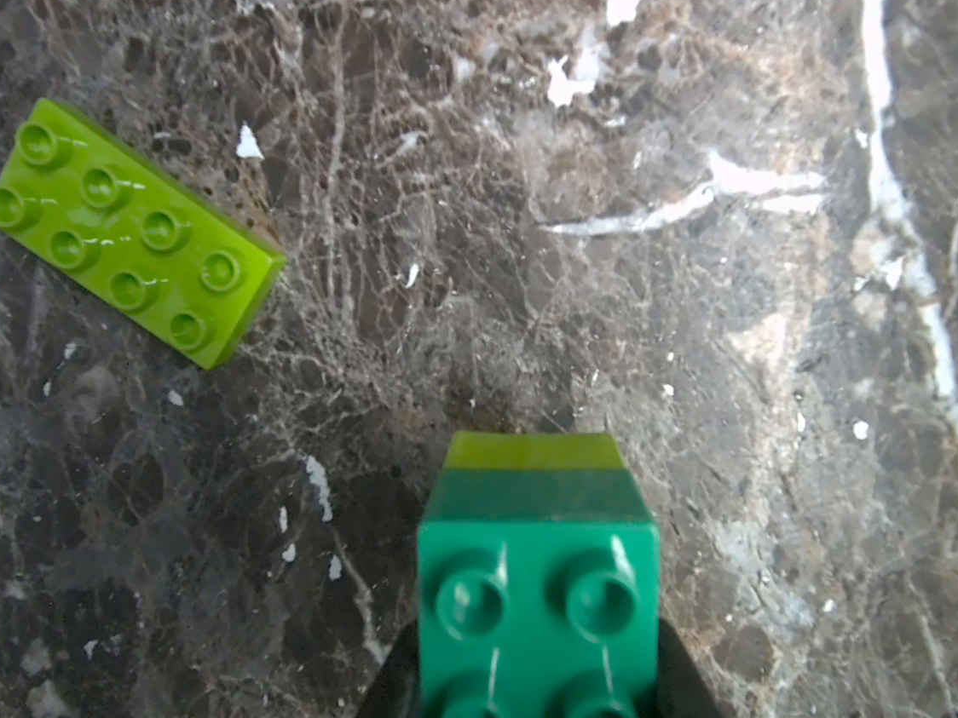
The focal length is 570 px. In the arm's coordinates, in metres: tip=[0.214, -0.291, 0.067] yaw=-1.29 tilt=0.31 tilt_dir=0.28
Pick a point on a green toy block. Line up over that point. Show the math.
Green toy block: at (538, 620)
Going straight down, the gripper lands at: (524, 646)
Error right in the image ≈ 0.002 m
Error up in the image ≈ 0.020 m
Image right, in the arm's axes = (cos(yaw), sin(yaw)) = (cos(-1.29), sin(-1.29)) = (0.277, -0.961)
Image up, in the arm's axes = (-sin(yaw), cos(yaw)) = (0.961, 0.277)
Move = error right · image right + error up · image up = 0.002 · (0.277, -0.961) + 0.020 · (0.961, 0.277) = (0.020, 0.004) m
Target = tip + move = (0.214, -0.291) + (0.020, 0.004) = (0.234, -0.287) m
Distance to move = √(0.020² + 0.004²) = 0.02040 m
Lined up before the move (within 0.02 m)? 0.02040 ≥ 0.02, so no
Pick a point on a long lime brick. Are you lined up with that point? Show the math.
Long lime brick: at (133, 231)
Going straight down, the gripper lands at: (524, 646)
Error right in the image ≈ -0.094 m
Error up in the image ≈ 0.064 m
Image right, in the arm's axes = (cos(yaw), sin(yaw)) = (cos(-1.29), sin(-1.29)) = (0.277, -0.961)
Image up, in the arm's axes = (-sin(yaw), cos(yaw)) = (0.961, 0.277)
Move = error right · image right + error up · image up = -0.094 · (0.277, -0.961) + 0.064 · (0.961, 0.277) = (0.035, 0.108) m
Target = tip + move = (0.214, -0.291) + (0.035, 0.108) = (0.249, -0.183) m
Distance to move = √(0.035² + 0.108²) = 0.114 m
Lined up (within 0.02 m)? 0.114 ≥ 0.02, so no
